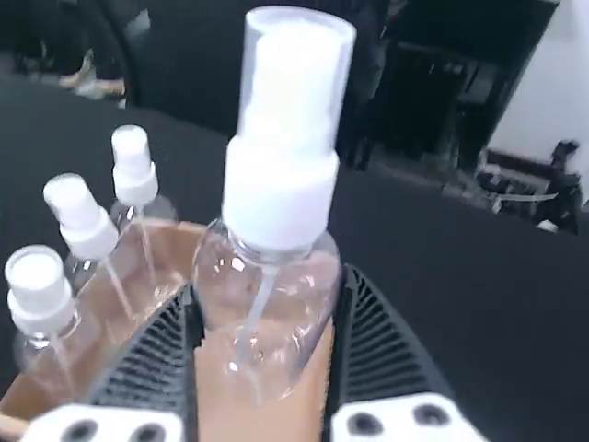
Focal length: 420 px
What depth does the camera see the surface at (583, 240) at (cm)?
Somewhere near 39 centimeters.

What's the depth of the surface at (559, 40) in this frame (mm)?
The surface at (559, 40) sits about 1239 millimeters away.

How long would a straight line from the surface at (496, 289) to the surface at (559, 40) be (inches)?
I'd say 49 inches.

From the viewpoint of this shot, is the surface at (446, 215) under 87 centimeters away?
Yes

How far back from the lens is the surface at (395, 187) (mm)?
Roughly 416 millimeters from the viewpoint.

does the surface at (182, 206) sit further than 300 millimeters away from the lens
Yes

